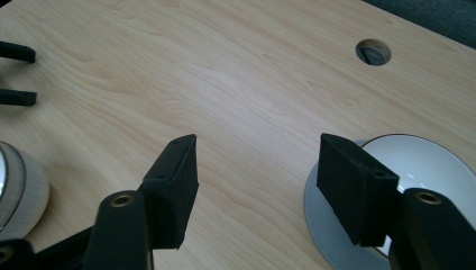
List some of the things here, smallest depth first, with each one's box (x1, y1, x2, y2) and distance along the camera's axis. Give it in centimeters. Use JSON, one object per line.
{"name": "white bowl", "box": [0, 142, 49, 241], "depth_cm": 23.6}
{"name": "gray plate", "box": [304, 164, 391, 270], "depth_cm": 25.2}

